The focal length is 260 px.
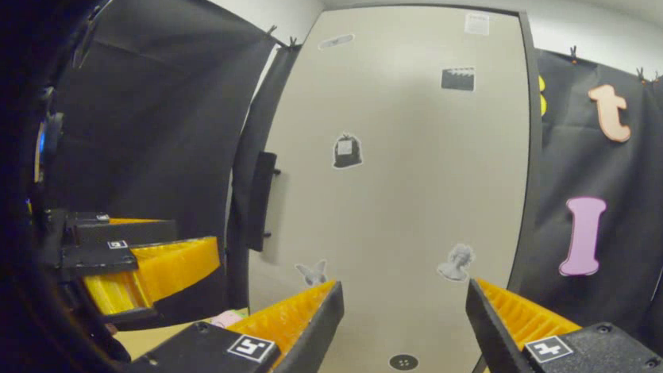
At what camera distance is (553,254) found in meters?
0.500

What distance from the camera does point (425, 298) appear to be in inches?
10.52

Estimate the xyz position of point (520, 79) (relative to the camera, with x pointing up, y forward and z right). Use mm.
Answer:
(174, 250, 248)

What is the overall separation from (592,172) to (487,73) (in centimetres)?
62.6

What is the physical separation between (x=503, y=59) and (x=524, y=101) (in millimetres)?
85

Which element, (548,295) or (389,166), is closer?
(389,166)

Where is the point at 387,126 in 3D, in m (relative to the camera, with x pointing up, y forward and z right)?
(0.087, 0.311, 0.068)

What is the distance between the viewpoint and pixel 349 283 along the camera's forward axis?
30.5 cm

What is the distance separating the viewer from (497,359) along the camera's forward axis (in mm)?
65

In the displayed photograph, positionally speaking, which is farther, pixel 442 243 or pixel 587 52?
pixel 587 52

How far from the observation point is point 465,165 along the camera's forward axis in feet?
0.882

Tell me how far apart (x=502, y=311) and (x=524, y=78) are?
0.345m

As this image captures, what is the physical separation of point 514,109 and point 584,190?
578 mm

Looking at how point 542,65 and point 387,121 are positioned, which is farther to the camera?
point 542,65

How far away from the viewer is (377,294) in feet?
0.955

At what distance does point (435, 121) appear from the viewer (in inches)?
11.41

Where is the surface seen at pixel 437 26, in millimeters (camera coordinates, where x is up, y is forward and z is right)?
(297, 309, 147)

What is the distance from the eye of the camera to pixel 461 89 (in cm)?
28.2

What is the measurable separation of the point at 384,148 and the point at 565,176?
25.97 inches

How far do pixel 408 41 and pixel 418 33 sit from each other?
0.088 feet

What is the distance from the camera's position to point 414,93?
304 mm
